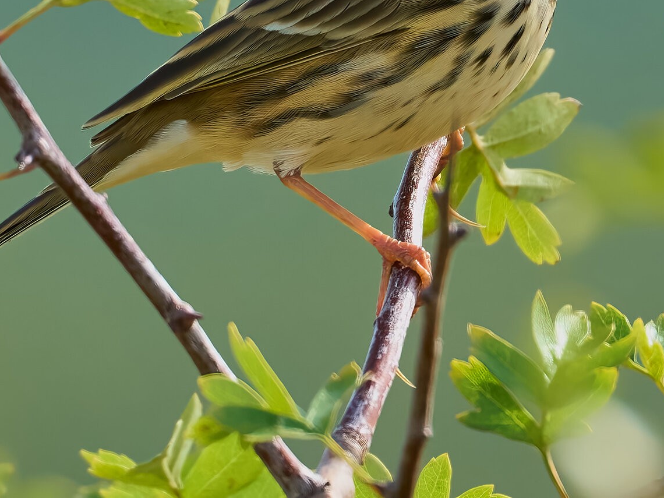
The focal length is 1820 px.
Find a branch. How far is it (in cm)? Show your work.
Location: (386, 328)
Endpoints: (339, 495), (436, 141)
Size in the image = √((436 − 339)² + (495 − 141)²) = 367 px
Actual size ≈ 5.6 cm
Distance from the camera = focal length × actual size ÷ size in the image = 1820 × 5.6 ÷ 367 = 27.8 cm
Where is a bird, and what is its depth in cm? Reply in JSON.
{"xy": [363, 31], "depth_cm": 34.6}
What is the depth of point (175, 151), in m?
0.34
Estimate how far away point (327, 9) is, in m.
0.35
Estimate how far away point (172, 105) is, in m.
0.35
